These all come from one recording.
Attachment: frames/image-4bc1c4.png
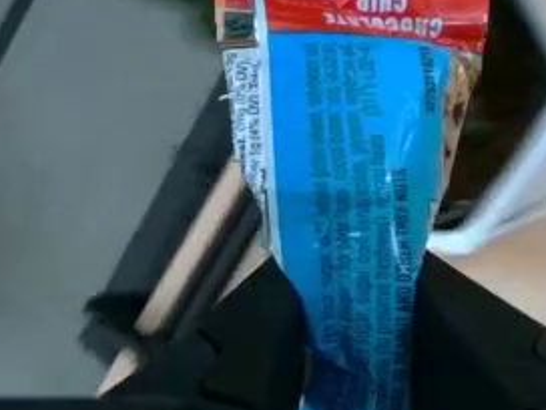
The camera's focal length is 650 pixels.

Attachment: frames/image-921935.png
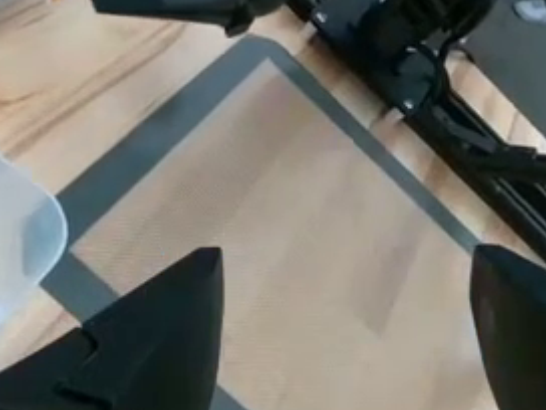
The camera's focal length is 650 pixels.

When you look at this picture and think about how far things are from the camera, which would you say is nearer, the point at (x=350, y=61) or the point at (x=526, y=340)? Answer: the point at (x=526, y=340)
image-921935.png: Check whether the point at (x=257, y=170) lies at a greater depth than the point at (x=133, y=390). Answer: yep
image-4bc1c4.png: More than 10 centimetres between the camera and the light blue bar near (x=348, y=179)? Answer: nope
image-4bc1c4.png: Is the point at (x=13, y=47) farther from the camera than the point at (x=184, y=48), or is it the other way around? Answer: the point at (x=13, y=47)
